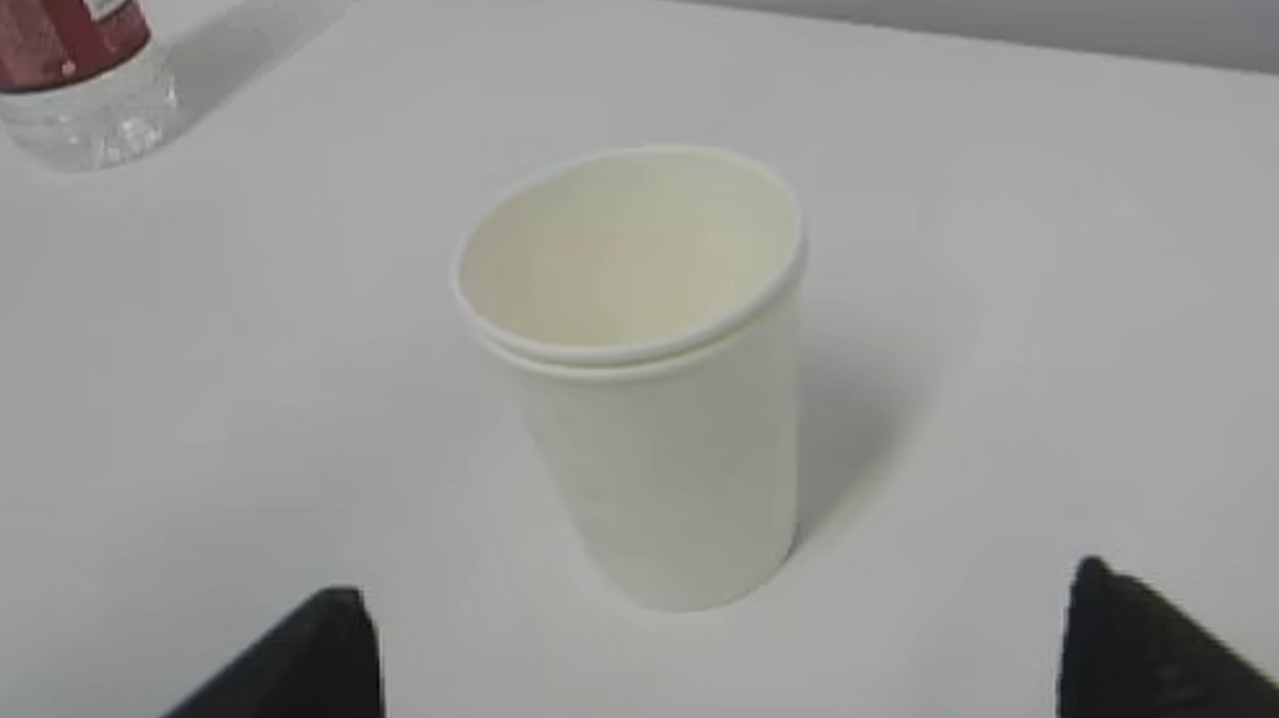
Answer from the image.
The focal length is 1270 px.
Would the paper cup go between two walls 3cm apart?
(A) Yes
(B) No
B
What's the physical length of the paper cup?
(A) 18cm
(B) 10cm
B
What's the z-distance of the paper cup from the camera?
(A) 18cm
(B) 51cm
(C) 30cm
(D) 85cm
C
